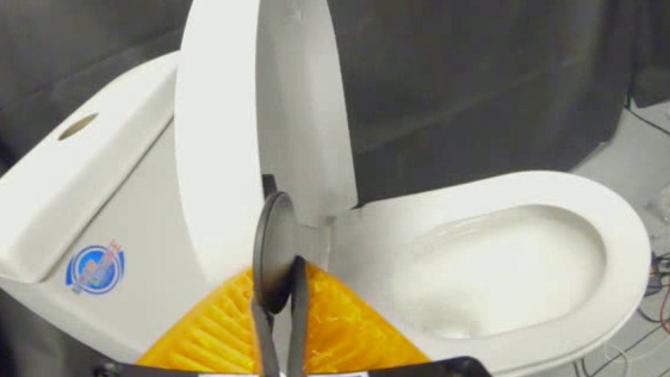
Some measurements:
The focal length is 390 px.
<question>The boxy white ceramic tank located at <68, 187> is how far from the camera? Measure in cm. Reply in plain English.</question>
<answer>The camera sees the boxy white ceramic tank located at <68, 187> at a depth of 22.6 cm.</answer>
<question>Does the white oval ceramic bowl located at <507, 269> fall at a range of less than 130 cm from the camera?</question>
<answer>yes</answer>
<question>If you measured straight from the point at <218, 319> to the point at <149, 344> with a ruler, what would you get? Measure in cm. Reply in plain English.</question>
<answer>The distance separating the point at <218, 319> and the point at <149, 344> is roughly 23.8 cm.</answer>
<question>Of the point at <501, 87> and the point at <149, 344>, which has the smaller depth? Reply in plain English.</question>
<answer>Between the point at <149, 344> and the point at <501, 87>, the nearer to the camera turns out to be the point at <149, 344>.</answer>
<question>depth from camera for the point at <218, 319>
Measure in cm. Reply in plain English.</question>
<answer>The camera sees the point at <218, 319> at a depth of 10.8 cm.</answer>
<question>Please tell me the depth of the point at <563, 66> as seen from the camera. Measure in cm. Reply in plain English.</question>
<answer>Seen from the camera, the point at <563, 66> lies at a depth of 80.4 cm.</answer>
